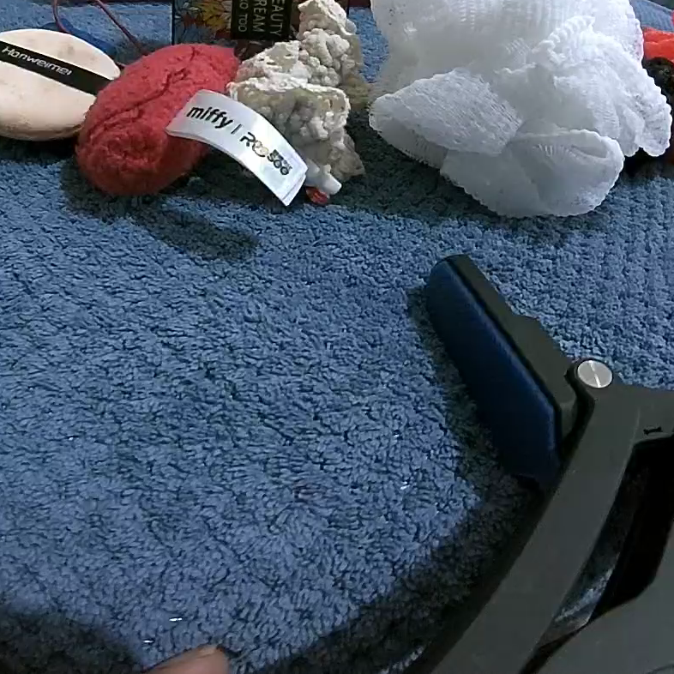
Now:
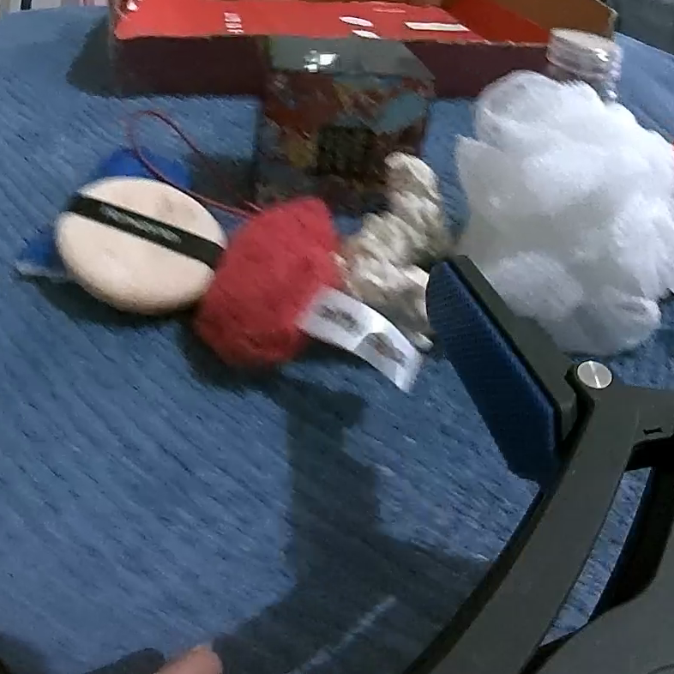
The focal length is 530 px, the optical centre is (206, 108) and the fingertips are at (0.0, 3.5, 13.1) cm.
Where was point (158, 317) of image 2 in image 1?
[41, 148]
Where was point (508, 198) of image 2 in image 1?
[422, 22]
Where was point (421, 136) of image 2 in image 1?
out of view
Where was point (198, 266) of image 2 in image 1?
[87, 97]
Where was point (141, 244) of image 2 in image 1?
[34, 77]
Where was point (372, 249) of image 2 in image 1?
[268, 71]
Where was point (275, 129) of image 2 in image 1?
out of view
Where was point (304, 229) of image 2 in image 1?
[196, 53]
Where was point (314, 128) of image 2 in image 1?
out of view
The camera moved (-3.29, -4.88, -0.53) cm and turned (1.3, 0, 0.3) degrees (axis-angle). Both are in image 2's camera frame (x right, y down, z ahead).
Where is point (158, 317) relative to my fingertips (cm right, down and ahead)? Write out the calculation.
Match in image 1: (41, 148)
Lens distortion: too large to triangulate
Depth ≈ 16.1 cm
Right of the camera ≈ -1.6 cm
Down from the camera ≈ 6.7 cm
Offset = (right, down, depth) - fingertips = (-1.6, 6.7, 16.1) - (0.0, 3.5, 13.1) = (-1.6, 3.2, 3.0) cm
Between the fingers? no
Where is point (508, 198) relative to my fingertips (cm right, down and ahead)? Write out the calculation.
Match in image 1: (422, 22)
Lens distortion: too large to triangulate
Depth ≈ 13.7 cm
Right of the camera ≈ 8.9 cm
Down from the camera ≈ 2.7 cm
Offset = (right, down, depth) - fingertips = (8.9, 2.7, 13.7) - (0.0, 3.5, 13.1) = (8.9, -0.8, 0.6) cm
Between the fingers? no
